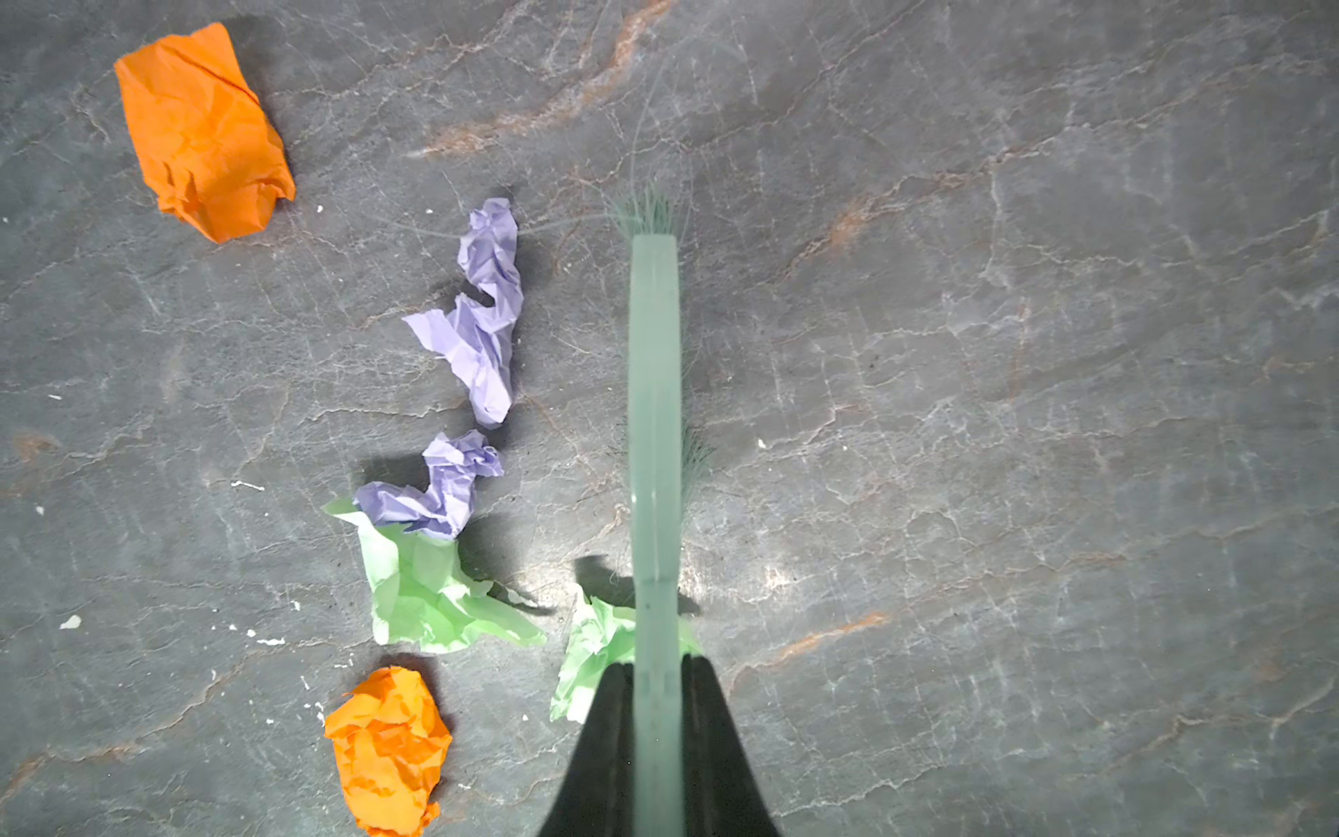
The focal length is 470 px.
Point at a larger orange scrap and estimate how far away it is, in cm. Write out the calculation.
Location: (206, 141)
Opposite edges: (141, 167), (262, 110)
Size in the image = √((262 − 141)² + (167 − 110)²) = 134 px
True size ≈ 5.0 cm
Depth = focal length × true size ÷ size in the image = 470 × 5.0 ÷ 134 = 17.5 cm
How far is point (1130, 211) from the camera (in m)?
0.194
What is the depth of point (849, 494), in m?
0.213
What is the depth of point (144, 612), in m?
0.228
